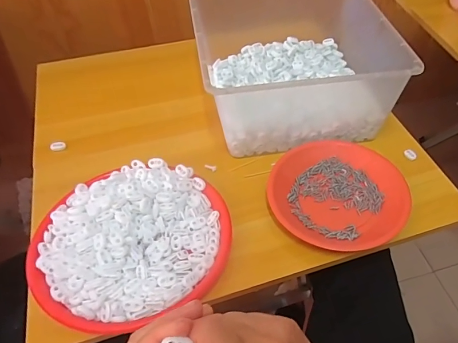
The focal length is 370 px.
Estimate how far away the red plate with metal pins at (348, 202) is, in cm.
53.6
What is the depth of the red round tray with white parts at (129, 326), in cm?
47.3
